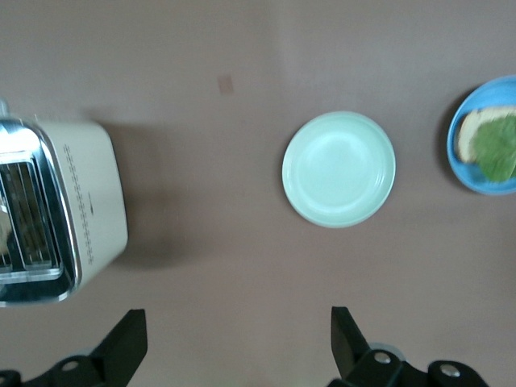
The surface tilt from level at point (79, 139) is 89°.
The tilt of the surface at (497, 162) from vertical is 68°.
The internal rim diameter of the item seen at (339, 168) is 0.19 m.
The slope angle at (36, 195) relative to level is 15°.
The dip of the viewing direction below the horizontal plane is 79°.
